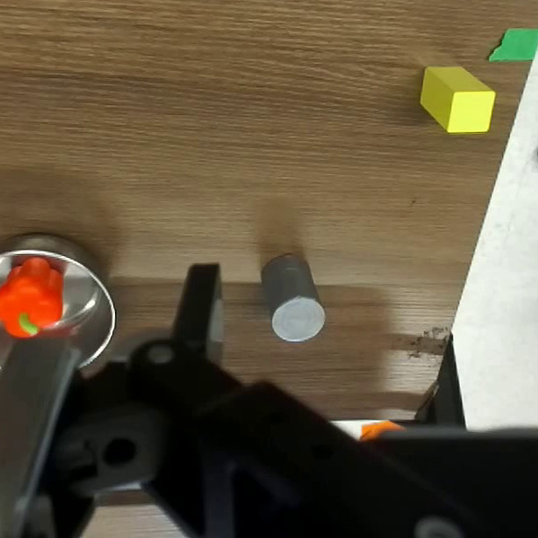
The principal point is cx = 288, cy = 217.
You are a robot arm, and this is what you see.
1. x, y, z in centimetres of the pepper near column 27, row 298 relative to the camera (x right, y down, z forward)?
(-19.2, 6.0, 48.6)
